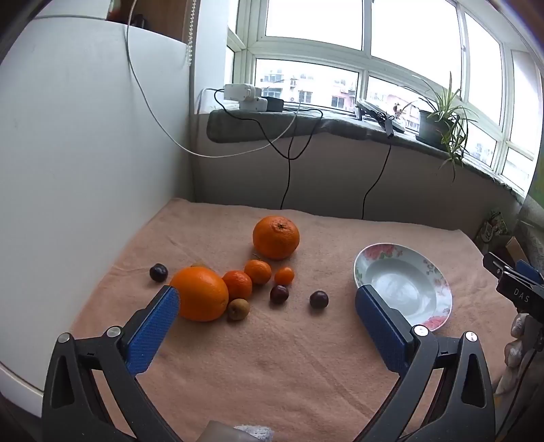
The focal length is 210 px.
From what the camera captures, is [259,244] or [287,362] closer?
[287,362]

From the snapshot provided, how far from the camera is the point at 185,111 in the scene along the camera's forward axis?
45.0cm

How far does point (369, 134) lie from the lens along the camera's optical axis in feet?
1.519

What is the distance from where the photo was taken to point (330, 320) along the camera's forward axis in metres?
0.237

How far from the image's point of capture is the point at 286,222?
32.4 centimetres

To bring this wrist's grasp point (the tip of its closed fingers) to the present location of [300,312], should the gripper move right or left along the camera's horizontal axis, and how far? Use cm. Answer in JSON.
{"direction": "right", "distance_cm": 4.2}

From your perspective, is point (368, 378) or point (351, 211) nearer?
point (368, 378)

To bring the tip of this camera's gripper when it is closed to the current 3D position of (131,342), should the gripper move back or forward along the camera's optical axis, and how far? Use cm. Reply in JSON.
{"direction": "back", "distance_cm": 7.3}

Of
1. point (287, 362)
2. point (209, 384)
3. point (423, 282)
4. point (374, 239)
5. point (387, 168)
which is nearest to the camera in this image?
point (209, 384)

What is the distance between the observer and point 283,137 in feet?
1.612

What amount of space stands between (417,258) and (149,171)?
1.726ft

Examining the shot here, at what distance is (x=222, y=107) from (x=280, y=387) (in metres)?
0.609

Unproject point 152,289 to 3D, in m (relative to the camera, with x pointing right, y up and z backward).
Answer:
(-0.163, -0.090, -0.253)

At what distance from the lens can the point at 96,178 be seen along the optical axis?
21.4 centimetres

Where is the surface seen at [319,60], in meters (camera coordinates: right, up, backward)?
(0.299, 0.960, -0.905)

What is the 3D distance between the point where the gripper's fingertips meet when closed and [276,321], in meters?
0.131

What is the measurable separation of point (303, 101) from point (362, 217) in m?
0.931

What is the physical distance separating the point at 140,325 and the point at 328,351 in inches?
8.08

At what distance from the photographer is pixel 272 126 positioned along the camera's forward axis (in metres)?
0.479

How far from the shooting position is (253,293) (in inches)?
10.69

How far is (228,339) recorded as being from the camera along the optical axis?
20.8 cm

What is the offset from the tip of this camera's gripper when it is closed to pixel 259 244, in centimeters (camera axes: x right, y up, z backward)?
(-1.2, 0.6, -18.4)

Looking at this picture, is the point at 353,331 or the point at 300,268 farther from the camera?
the point at 300,268

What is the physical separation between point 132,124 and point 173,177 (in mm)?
202

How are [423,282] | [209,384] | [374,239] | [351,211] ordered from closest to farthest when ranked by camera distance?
[209,384] < [423,282] < [374,239] < [351,211]

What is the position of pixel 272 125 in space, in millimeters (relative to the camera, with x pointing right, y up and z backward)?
(11, 248, -477)

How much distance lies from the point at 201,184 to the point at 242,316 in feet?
1.513
